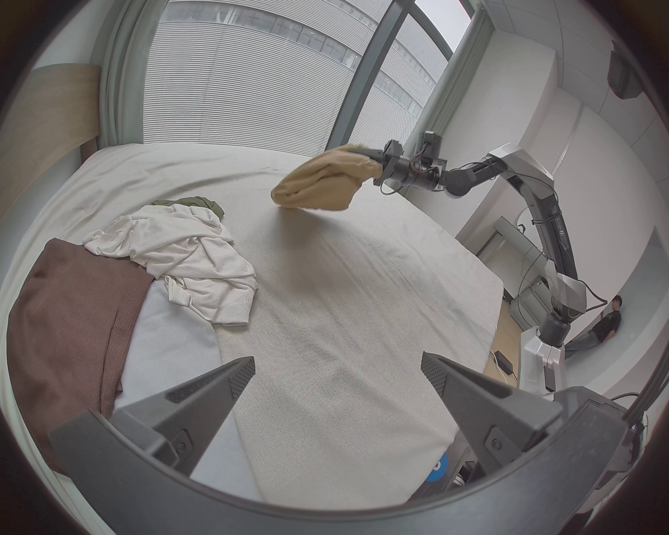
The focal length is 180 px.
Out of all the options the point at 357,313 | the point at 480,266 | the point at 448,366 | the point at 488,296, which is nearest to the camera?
the point at 448,366

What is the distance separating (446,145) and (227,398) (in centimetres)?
234.5

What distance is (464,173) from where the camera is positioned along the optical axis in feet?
1.01

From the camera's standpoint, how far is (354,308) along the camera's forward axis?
1.080 feet

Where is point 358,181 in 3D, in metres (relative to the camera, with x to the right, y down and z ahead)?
(0.048, -0.171, 0.338)

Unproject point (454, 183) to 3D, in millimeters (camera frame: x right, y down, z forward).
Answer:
(265, -184, 328)

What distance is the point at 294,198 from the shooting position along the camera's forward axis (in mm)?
342

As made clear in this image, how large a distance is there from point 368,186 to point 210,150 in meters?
0.89

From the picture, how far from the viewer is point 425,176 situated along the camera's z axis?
351 millimetres

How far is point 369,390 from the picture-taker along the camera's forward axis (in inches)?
8.75

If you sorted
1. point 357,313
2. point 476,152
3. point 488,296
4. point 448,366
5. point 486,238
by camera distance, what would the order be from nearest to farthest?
point 448,366, point 357,313, point 488,296, point 476,152, point 486,238

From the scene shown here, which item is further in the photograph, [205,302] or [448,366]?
[205,302]

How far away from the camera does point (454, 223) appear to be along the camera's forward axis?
170.1 centimetres

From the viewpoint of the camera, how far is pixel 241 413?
0.15m

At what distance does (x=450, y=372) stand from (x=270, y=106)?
1.43 meters

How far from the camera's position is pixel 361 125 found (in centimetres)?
122.0

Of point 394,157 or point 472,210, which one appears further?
point 472,210

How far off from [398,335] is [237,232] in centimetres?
38.5

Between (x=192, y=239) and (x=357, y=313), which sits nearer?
(x=192, y=239)

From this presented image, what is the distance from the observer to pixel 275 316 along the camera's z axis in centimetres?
25.9

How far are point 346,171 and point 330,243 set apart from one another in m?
0.18

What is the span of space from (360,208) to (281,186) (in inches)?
16.65

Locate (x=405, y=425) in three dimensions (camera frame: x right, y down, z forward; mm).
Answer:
(102, 226, 194)
